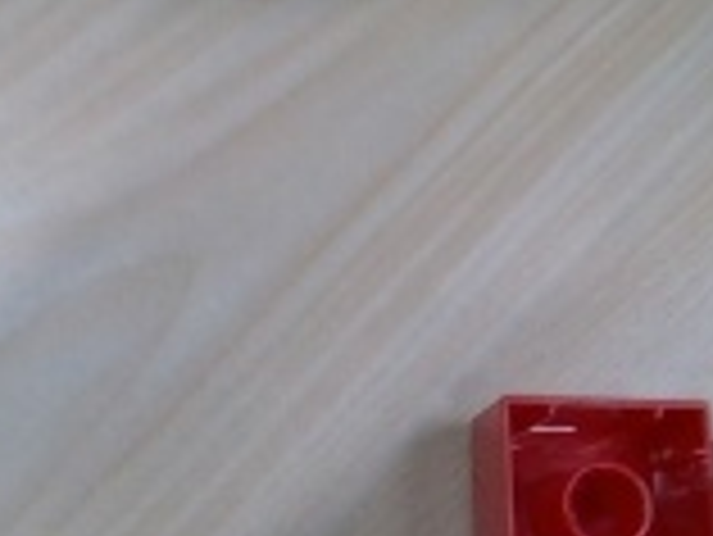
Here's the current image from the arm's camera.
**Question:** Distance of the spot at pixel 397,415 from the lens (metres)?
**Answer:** Its depth is about 0.169 m.

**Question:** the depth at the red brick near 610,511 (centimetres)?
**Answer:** Roughly 14.8 cm.

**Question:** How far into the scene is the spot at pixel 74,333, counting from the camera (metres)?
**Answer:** About 0.166 m from the camera.

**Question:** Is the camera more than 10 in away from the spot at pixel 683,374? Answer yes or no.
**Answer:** No

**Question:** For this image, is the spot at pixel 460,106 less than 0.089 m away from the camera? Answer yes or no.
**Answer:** No

